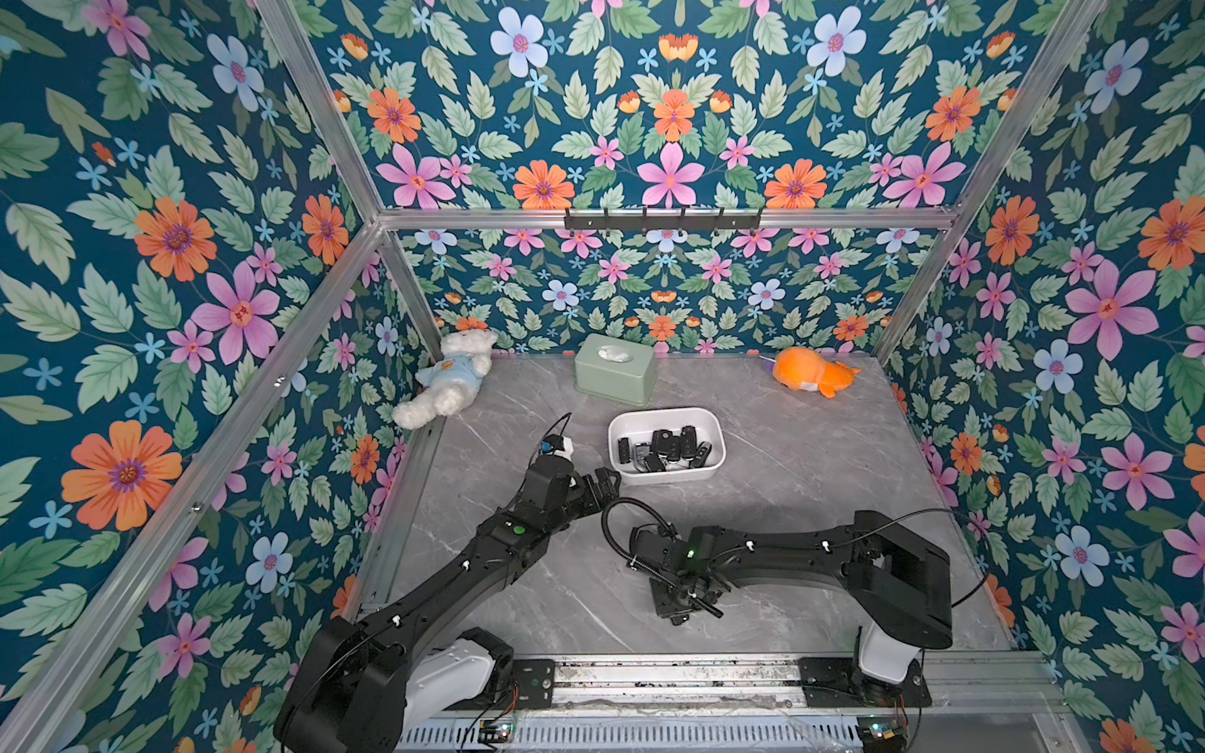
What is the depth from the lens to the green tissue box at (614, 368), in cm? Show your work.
Physical span ≈ 19.4 cm
Opposite edges: (574, 364), (655, 372)
Apparent span = √((655 − 574)² + (372 − 364)²) = 81 px
Focal length ≈ 460 px
Distance from the camera = focal length × physical span ÷ apparent span = 460 × 19.4 ÷ 81 = 110.2 cm
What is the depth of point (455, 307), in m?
1.143
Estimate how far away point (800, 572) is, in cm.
50.1
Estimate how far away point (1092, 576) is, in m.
0.691
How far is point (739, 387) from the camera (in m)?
1.187
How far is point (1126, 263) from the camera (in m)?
0.640
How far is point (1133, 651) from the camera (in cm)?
63.9
